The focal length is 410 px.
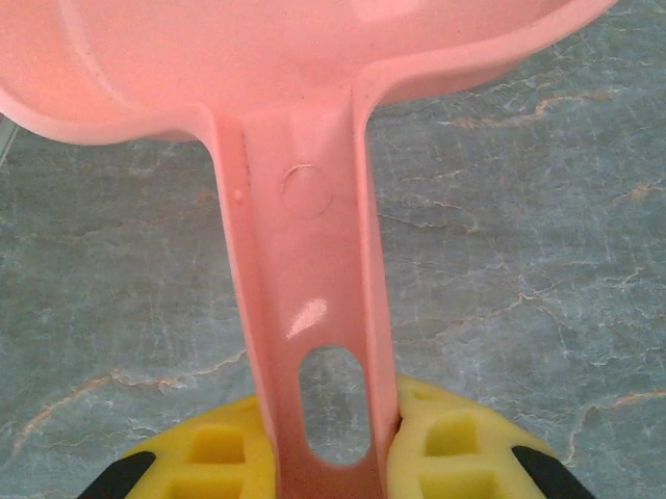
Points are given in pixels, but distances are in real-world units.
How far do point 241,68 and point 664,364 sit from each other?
1.265ft

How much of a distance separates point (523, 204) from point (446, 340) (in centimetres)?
13.9

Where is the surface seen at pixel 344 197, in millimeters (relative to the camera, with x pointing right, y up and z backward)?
(3, 10, -76)

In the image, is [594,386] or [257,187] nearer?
[257,187]

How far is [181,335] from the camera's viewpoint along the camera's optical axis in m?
0.309

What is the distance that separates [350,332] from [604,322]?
33.3cm

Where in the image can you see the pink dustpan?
(302, 270)

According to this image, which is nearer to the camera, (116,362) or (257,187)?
(257,187)

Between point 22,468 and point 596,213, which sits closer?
point 22,468

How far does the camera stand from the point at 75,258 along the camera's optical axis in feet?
1.053

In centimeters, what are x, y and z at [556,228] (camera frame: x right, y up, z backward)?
(19.5, 1.9, -34.7)

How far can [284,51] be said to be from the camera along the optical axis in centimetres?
10.1

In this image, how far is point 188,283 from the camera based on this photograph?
0.320 metres

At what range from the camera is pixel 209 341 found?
0.309 metres

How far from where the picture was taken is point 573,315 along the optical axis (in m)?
0.328

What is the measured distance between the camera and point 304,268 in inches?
3.12

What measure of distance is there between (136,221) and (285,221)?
294 mm

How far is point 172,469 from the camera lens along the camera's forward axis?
6.3cm
